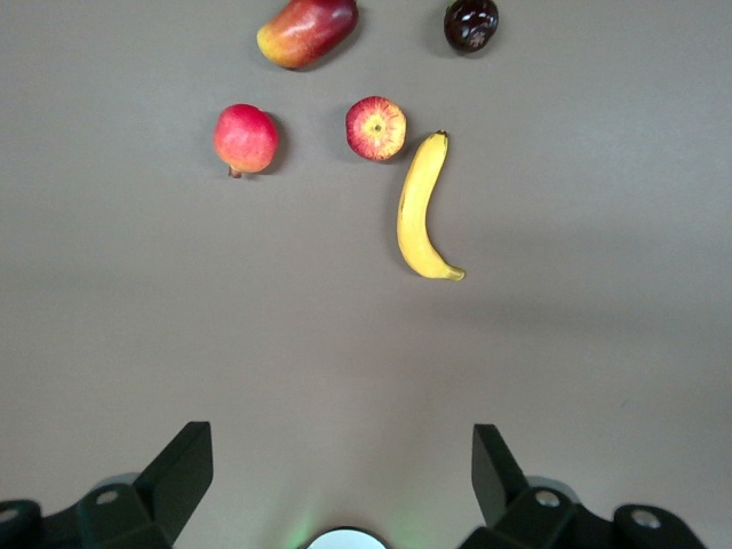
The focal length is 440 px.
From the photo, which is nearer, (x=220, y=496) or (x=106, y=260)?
(x=106, y=260)

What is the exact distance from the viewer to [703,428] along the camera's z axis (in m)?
0.637

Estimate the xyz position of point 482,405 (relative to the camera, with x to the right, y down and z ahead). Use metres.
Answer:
(0.164, 0.184, 0.647)

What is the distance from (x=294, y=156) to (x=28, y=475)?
678 millimetres

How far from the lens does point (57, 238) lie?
2.028 feet

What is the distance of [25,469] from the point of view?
2.344 feet

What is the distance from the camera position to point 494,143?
1.841ft

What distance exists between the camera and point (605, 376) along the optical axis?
626 mm

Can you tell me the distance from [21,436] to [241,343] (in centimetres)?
40.4

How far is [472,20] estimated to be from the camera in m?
0.484

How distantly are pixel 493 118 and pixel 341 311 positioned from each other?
1.060 feet

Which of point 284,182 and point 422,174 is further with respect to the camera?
point 284,182

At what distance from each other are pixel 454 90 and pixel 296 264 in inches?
11.97

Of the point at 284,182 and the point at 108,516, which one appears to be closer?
the point at 108,516

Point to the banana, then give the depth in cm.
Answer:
(421, 212), 55.5 cm

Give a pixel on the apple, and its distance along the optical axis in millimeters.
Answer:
[375, 127], 503 millimeters

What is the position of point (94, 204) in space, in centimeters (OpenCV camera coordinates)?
(-37.9, -10.4, 60.4)

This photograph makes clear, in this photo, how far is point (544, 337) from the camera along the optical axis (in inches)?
24.31

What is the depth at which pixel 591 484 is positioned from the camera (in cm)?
66.8
